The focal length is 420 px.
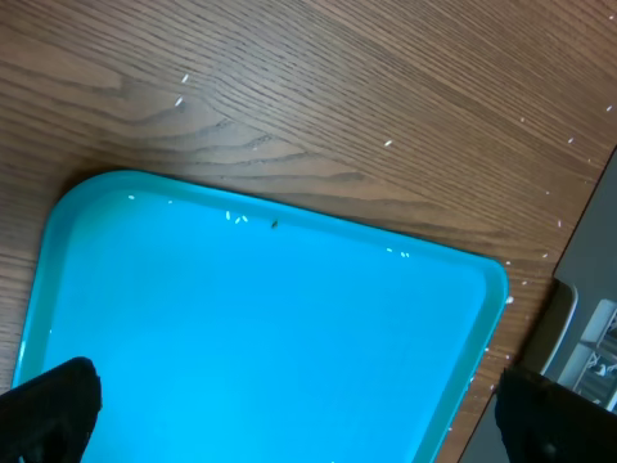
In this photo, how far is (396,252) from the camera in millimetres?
366

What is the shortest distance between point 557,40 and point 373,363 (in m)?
0.332

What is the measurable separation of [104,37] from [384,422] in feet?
1.356

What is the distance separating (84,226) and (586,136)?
0.457 meters

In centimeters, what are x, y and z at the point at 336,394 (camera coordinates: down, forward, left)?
(15.2, 39.0, -2.5)

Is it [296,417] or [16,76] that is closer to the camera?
[16,76]

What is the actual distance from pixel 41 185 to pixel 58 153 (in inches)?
0.87

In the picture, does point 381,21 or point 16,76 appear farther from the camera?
point 381,21

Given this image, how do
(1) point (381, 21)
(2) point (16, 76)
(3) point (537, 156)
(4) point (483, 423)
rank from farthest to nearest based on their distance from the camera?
(4) point (483, 423)
(3) point (537, 156)
(1) point (381, 21)
(2) point (16, 76)

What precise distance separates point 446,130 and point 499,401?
0.952 feet

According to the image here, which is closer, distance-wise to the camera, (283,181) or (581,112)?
(283,181)

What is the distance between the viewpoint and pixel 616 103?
41.9 cm

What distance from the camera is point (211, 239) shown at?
0.965ft

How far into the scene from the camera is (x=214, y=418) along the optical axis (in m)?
0.343

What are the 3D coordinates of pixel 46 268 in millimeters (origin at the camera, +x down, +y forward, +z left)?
(22, 250, 160)

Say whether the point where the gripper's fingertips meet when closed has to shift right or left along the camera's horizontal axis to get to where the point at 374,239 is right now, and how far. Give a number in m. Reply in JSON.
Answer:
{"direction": "right", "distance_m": 0.058}

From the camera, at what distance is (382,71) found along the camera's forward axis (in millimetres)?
311

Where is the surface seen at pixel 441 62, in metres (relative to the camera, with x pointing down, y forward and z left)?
(-0.132, 0.328, -0.104)

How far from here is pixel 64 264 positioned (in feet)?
0.851

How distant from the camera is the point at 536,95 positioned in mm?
376

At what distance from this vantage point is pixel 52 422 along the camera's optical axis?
77 millimetres

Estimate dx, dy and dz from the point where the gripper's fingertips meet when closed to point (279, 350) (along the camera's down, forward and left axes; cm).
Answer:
(6.5, 25.3, 2.2)

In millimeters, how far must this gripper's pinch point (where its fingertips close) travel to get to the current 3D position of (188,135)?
213

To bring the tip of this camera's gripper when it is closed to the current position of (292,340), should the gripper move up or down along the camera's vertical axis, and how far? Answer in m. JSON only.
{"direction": "down", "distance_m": 0.057}

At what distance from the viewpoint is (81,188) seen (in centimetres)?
24.6

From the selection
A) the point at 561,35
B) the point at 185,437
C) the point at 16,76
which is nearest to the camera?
the point at 16,76

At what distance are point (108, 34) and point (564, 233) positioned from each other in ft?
1.510
